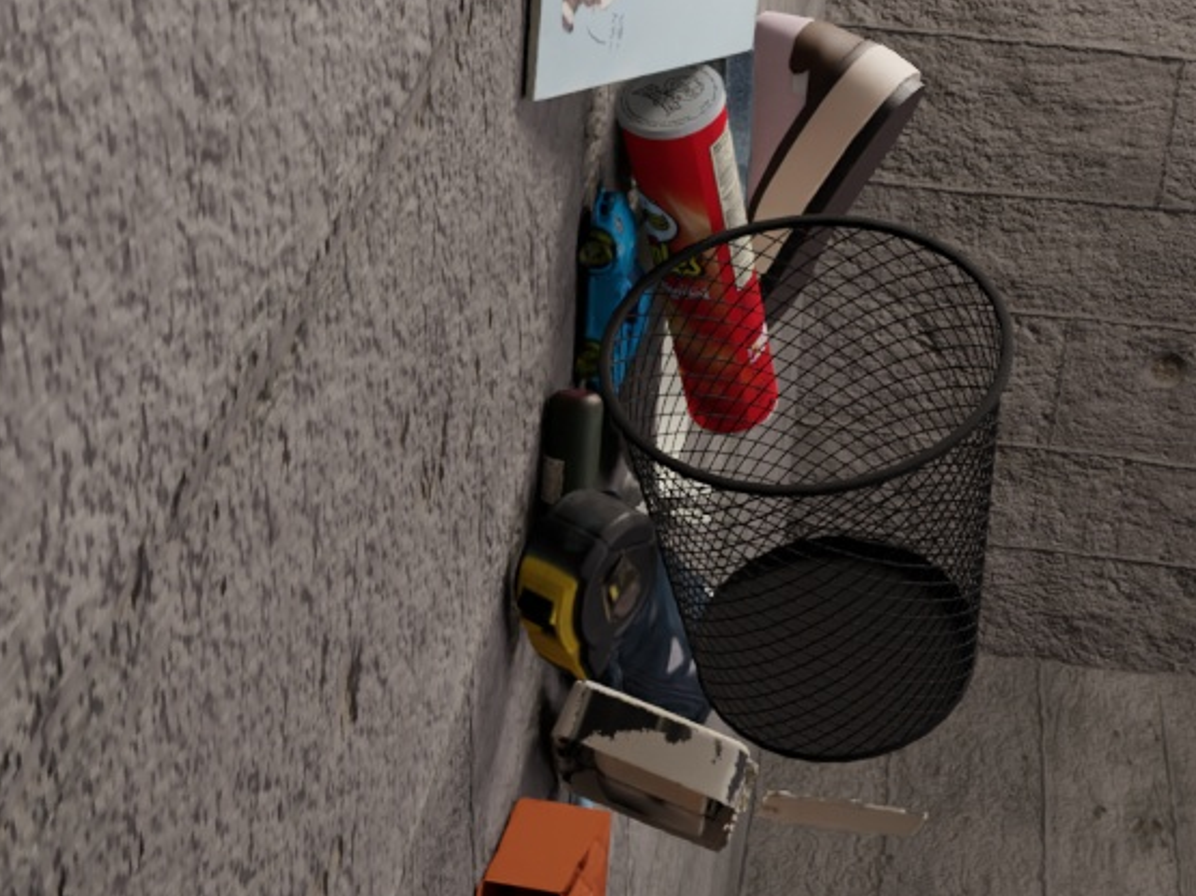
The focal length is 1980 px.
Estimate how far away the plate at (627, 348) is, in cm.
112.0
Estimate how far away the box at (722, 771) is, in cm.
98.7
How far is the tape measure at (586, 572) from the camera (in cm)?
85.6
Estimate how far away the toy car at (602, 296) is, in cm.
95.7
